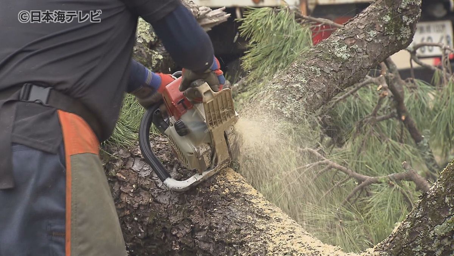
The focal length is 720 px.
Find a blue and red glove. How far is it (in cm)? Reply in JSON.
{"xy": [206, 76], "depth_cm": 177.6}
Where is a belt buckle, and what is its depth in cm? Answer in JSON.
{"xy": [34, 94], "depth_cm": 152.8}
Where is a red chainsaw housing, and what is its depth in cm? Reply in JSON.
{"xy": [175, 99], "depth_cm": 187.8}
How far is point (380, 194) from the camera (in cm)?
239.5
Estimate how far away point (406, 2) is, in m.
2.246
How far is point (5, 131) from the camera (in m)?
1.504
